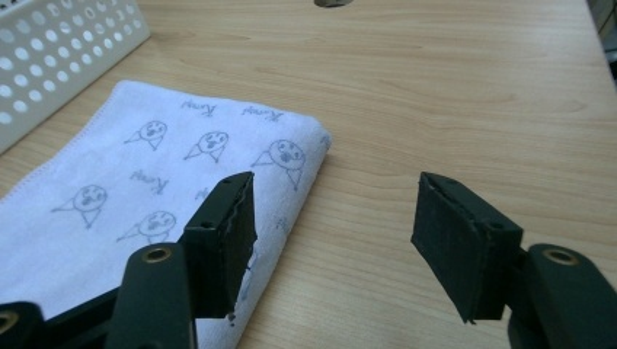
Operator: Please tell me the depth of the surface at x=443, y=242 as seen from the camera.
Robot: The estimated depth of the surface at x=443, y=242 from the camera is 8.4 cm.
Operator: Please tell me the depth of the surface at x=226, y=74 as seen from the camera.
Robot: The estimated depth of the surface at x=226, y=74 from the camera is 29.6 cm.
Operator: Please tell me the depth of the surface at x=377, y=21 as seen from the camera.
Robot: The estimated depth of the surface at x=377, y=21 from the camera is 32.6 cm.
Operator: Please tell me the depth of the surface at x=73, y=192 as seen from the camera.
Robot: The estimated depth of the surface at x=73, y=192 from the camera is 18.7 cm.
